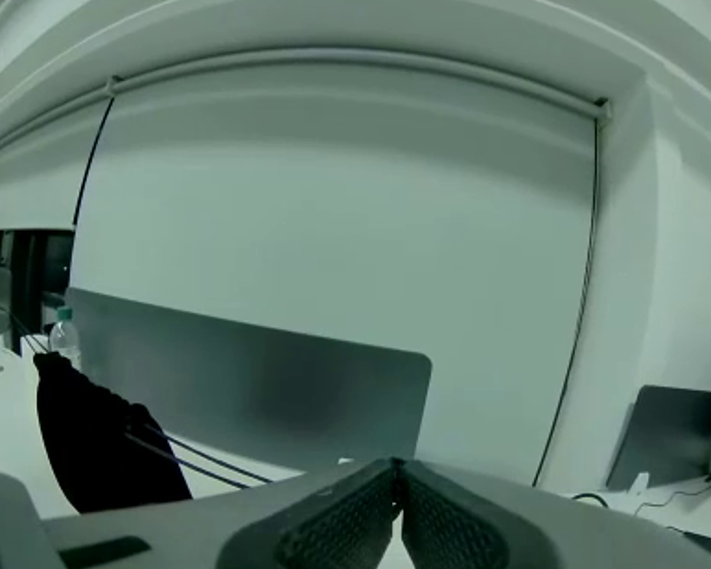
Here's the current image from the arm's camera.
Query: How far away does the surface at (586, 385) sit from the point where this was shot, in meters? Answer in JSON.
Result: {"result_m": 0.512}
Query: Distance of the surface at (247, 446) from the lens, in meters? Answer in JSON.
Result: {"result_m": 0.434}
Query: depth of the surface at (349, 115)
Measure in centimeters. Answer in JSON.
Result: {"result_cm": 71.3}
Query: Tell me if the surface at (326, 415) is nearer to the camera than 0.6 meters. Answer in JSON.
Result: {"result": true}
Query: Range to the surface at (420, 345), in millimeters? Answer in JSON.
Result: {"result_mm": 648}
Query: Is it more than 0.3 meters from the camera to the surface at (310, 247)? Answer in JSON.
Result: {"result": true}
